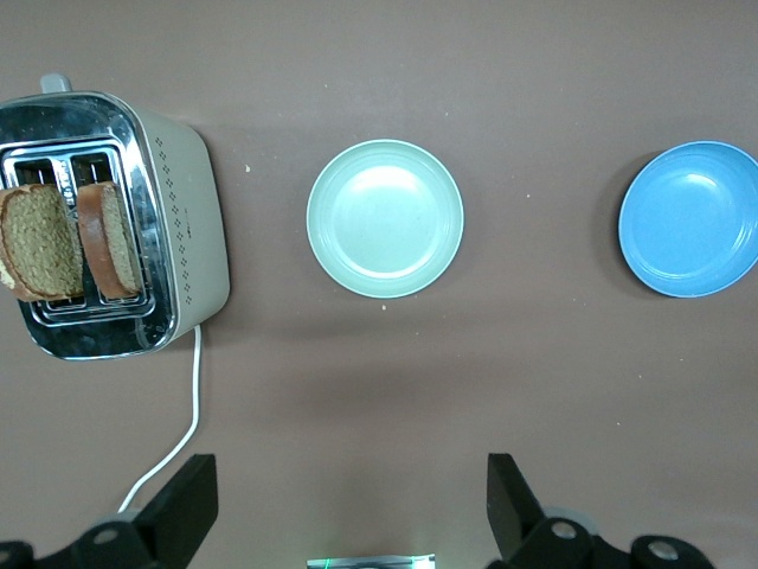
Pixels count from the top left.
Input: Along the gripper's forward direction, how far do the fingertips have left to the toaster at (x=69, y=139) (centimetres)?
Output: 26.0 centimetres
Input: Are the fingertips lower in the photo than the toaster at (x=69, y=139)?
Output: yes
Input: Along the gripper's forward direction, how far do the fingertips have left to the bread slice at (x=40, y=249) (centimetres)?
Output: 25.6 centimetres
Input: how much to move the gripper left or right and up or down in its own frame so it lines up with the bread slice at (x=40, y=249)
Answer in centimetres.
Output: left by 30.1 centimetres, up by 7.6 centimetres
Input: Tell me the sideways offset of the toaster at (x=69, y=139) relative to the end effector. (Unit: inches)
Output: left by 10.7 inches
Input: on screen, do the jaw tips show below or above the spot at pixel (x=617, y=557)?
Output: above
